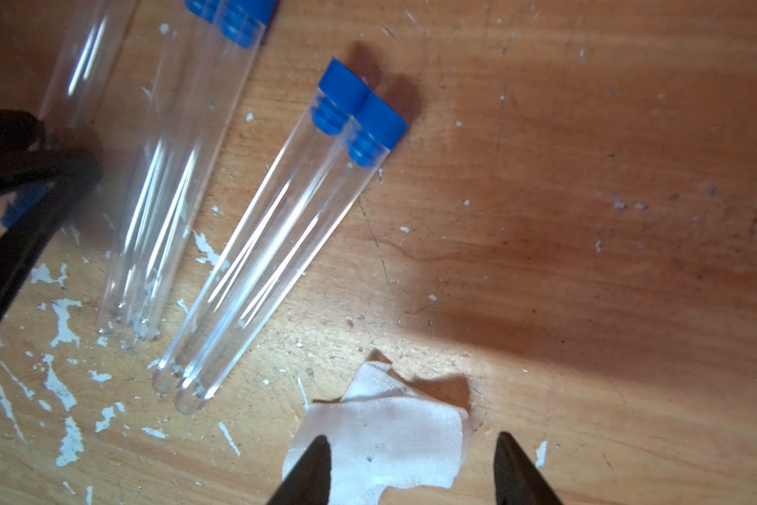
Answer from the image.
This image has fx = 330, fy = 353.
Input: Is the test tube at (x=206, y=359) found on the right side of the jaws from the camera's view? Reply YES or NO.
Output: NO
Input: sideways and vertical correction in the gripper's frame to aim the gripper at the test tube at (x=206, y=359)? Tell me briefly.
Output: Shift 10.2 cm to the left and 2.1 cm down.
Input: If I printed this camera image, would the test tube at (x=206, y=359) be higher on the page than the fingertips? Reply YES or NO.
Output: YES.
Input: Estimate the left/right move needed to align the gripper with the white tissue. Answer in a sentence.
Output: Compared with the fingertips, the white tissue sits off to the side by 0.8 cm to the left.
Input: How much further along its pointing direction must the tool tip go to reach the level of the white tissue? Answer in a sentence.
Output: Counting only the direction the gripper points, the white tissue is ahead of the jaw tips by 3.4 cm.
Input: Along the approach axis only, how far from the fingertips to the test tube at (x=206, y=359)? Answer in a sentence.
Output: Counting only the direction the gripper points, the test tube at (x=206, y=359) is ahead of the jaw tips by 6.0 cm.
